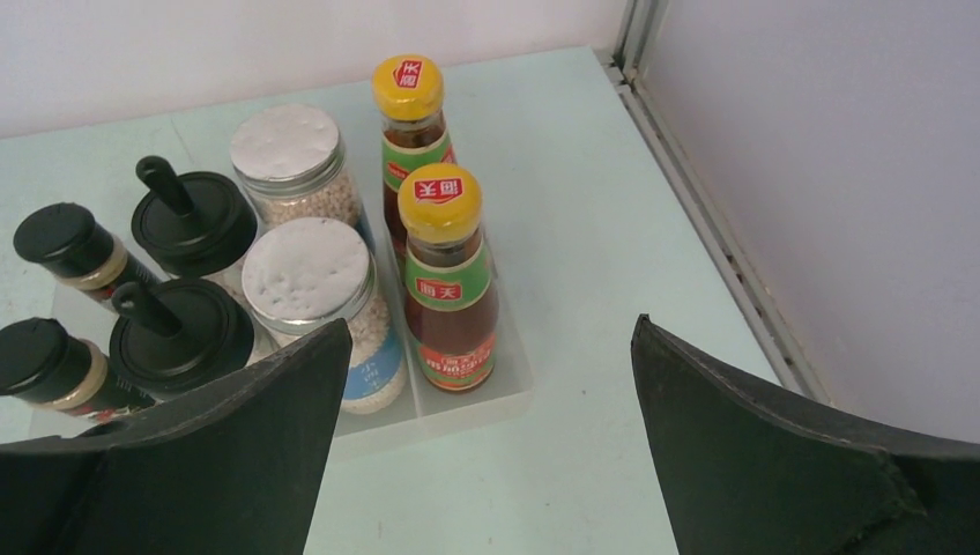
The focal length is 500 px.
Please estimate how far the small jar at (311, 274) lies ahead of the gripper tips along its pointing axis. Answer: 2 inches
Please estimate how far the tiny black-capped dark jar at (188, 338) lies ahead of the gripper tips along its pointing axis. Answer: 2 inches
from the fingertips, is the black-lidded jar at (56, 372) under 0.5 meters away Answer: yes
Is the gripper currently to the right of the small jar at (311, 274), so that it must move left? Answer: yes
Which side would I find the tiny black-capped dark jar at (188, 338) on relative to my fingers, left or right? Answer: left
